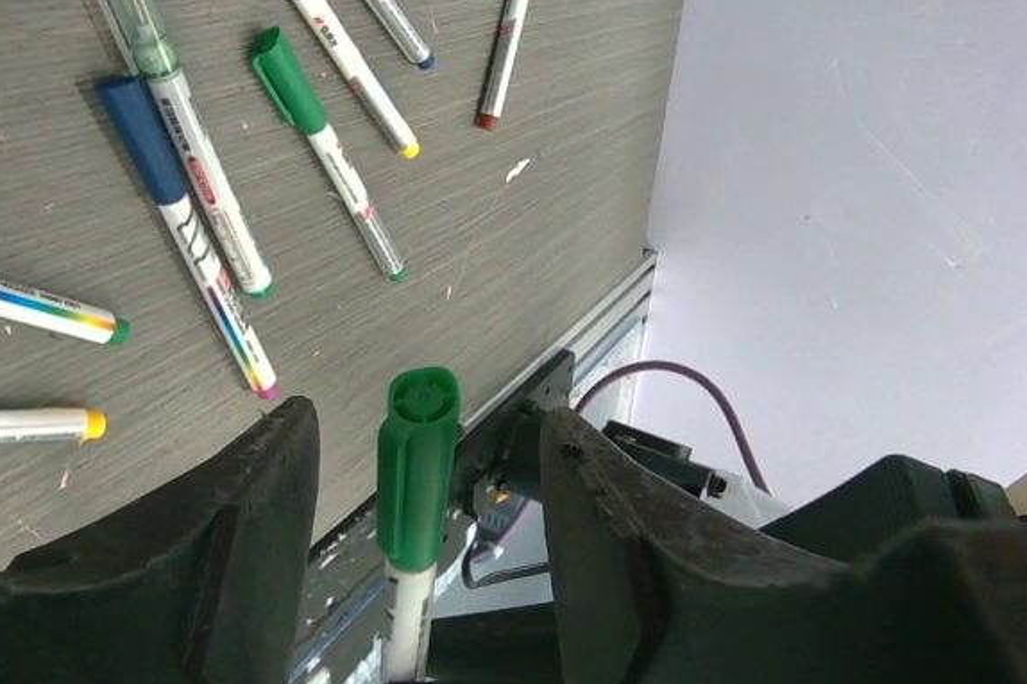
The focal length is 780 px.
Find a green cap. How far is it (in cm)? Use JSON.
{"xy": [419, 430], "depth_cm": 12.3}
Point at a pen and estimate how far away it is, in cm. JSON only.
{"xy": [278, 67], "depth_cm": 26.5}
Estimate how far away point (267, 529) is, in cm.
10.2
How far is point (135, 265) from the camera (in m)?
0.249
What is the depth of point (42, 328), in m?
0.219
